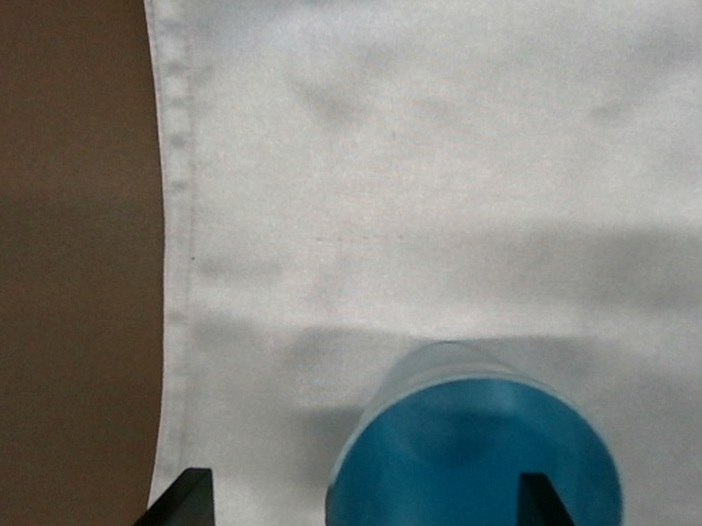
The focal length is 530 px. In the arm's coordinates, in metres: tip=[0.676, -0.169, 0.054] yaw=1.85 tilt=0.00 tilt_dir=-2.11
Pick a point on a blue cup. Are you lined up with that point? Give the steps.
Blue cup: pixel (420, 502)
Going straight down, the gripper lands at: (371, 462)
Gap right in the picture ~ 0.018 m
Gap up in the picture ~ -0.014 m
Picture right, in the arm's axes = (cos(yaw), sin(yaw)) = (cos(1.85), sin(1.85)) = (-0.276, 0.961)
Picture up, in the arm's axes = (-sin(yaw), cos(yaw)) = (-0.961, -0.276)
Move = gap right * picture right + gap up * picture up = 0.018 * (-0.276, 0.961) + (-0.014) * (-0.961, -0.276) = (0.008, 0.021) m
Goal = tip + move = (0.676, -0.169) + (0.008, 0.021) = (0.684, -0.148) m
Distance to move = sqrt(0.008**2 + 0.021**2) = 0.022 m
Lined up (within 0.02 m)? 0.022 >= 0.02, so no
